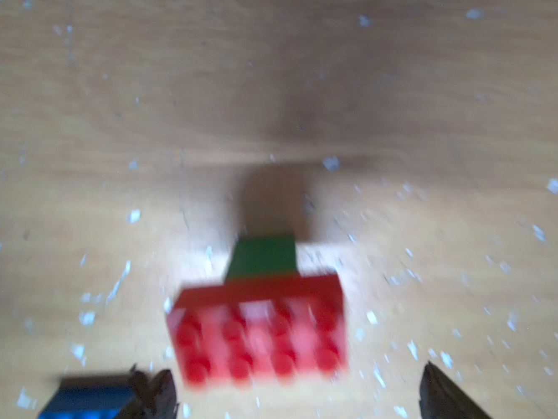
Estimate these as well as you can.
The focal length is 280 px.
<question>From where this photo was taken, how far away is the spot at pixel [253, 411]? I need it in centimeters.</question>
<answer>18.7 cm</answer>
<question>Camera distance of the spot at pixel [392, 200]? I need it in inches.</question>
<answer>5.6 in</answer>
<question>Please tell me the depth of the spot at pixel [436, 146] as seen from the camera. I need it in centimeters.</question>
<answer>13.4 cm</answer>
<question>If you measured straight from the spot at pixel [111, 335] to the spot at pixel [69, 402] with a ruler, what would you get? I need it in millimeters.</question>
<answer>48 mm</answer>
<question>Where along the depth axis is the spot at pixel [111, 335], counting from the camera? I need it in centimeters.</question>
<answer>16.9 cm</answer>
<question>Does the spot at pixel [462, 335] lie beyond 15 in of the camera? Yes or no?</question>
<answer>No</answer>
